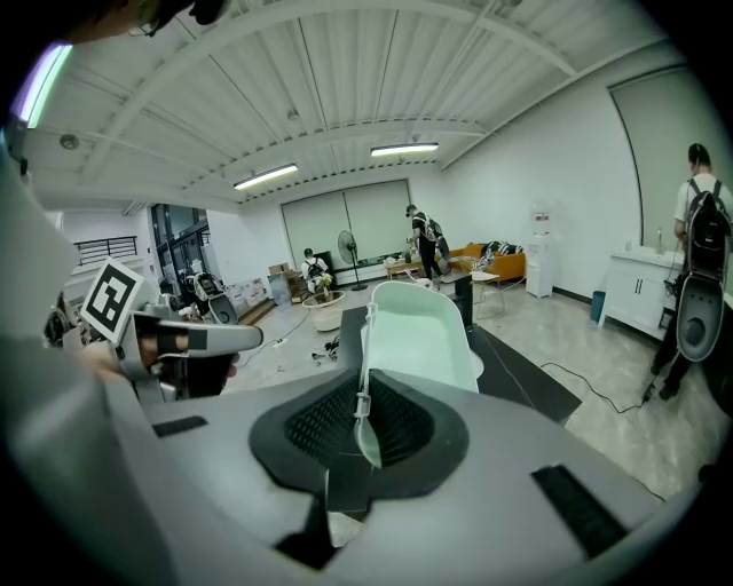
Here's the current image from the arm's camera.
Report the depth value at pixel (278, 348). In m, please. Roughly 2.069 m.
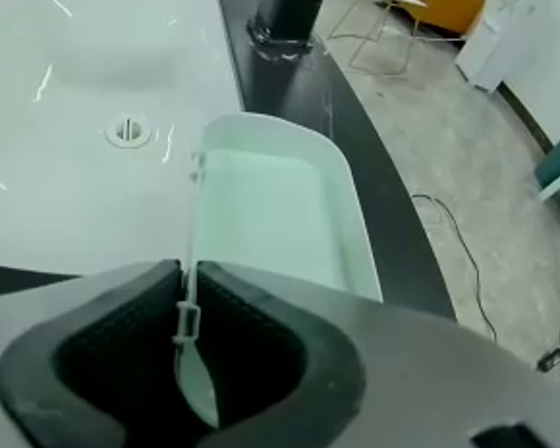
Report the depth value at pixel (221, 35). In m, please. Roughly 0.238 m.
